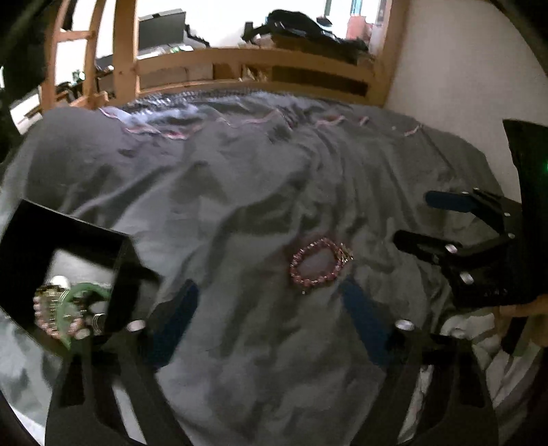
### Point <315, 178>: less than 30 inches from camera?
Yes.

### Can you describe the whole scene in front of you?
I'm looking down at a rumpled grey cloth with a pink beaded bracelet lying on it. To the left is an open black box holding colourful beaded jewellery, and a black gripper reaches in from the right. My own dark gripper fingers show at the bottom, and there is wooden furniture in the background.

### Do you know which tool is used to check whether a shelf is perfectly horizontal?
A spirit level.

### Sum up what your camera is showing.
A pink beaded bracelet lies on a wrinkled grey cloth between an open black box of jewellery and a black gripper, with my own gripper fingers in the foreground.

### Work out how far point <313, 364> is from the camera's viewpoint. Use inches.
6.0 inches.

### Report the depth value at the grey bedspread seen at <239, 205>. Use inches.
8.4 inches.

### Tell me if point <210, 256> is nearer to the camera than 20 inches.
Yes.

